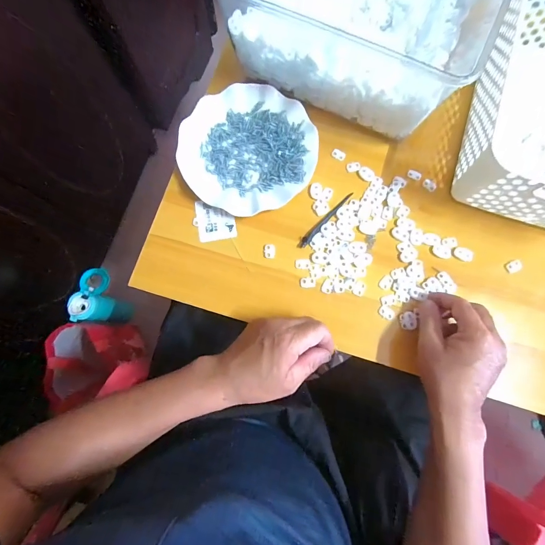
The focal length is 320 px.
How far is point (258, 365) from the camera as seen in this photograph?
0.313 m

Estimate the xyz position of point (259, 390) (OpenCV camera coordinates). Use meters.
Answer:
(-0.013, 0.118, 0.318)

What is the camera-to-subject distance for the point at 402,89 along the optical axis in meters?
0.378

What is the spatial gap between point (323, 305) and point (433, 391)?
5.93 inches

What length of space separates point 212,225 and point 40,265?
522 millimetres

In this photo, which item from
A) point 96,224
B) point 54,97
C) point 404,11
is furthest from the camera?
point 96,224

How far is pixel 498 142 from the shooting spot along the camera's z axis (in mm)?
431

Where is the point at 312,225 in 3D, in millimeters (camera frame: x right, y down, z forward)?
(54, -62, 424)

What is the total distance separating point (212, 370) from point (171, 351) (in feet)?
0.464

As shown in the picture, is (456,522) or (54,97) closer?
(456,522)

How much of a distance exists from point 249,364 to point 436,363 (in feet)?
0.644

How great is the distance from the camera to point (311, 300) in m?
0.405

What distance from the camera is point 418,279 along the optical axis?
0.405 meters

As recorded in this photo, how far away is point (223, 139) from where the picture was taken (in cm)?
44.3

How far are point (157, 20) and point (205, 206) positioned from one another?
55.0cm

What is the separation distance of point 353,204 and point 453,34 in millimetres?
266

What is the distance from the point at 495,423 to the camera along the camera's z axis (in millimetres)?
873

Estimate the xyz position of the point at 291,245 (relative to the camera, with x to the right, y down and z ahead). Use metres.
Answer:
(0.025, -0.035, 0.419)

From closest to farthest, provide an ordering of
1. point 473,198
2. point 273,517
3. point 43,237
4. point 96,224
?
1. point 273,517
2. point 473,198
3. point 43,237
4. point 96,224

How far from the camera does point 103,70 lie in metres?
0.684

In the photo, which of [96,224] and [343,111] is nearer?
[343,111]

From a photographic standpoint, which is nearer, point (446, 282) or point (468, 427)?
point (468, 427)

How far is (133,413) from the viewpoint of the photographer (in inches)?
12.68
